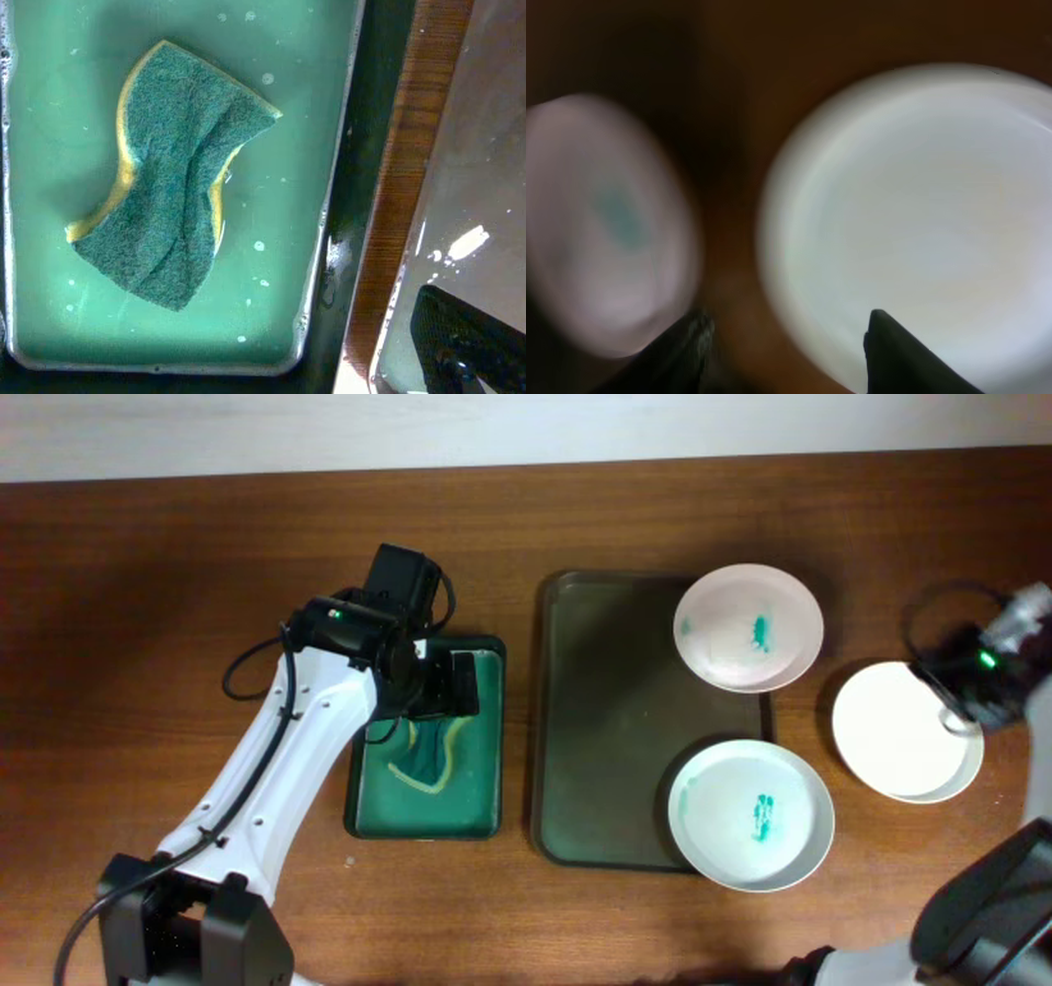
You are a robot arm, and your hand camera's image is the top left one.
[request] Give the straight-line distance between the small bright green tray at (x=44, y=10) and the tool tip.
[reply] 169 mm.
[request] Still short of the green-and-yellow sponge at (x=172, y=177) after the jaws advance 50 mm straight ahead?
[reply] Yep.
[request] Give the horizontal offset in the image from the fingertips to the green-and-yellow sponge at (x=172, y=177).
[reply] Left by 19 mm.
